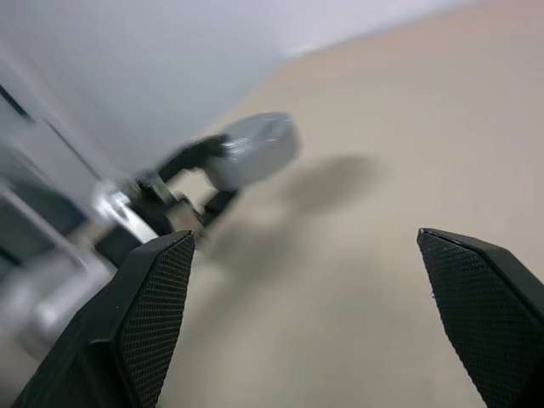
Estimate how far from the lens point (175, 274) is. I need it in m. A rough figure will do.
0.09 metres

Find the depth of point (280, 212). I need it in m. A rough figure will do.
0.35 metres

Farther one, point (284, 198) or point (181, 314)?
point (284, 198)

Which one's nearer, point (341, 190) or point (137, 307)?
point (137, 307)

